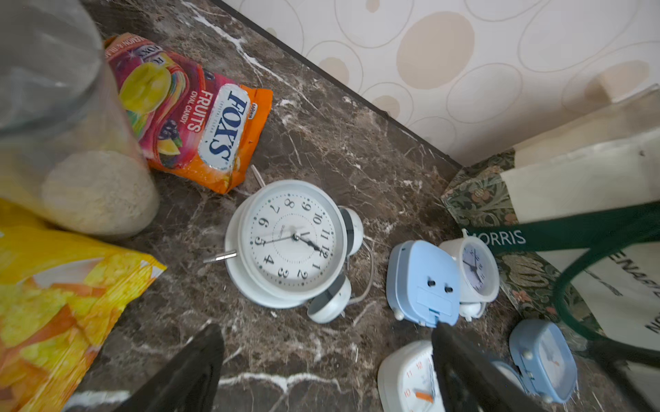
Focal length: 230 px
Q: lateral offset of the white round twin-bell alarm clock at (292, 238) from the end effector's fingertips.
For the white round twin-bell alarm clock at (292, 238): 3.2cm to the left.
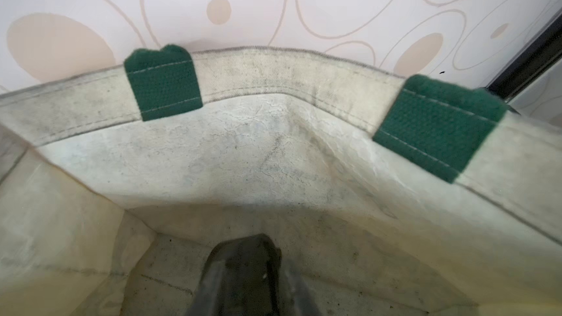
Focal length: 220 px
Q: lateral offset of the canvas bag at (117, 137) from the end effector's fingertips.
For the canvas bag at (117, 137): 8.4cm to the left.
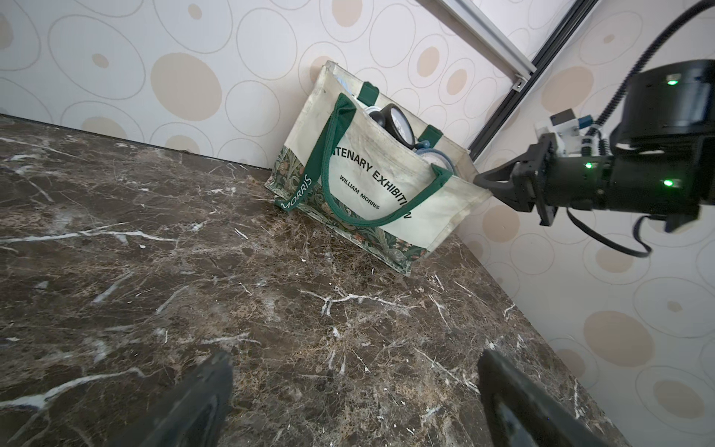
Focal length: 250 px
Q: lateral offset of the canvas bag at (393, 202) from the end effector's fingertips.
For the canvas bag at (393, 202): 6.5cm to the right.
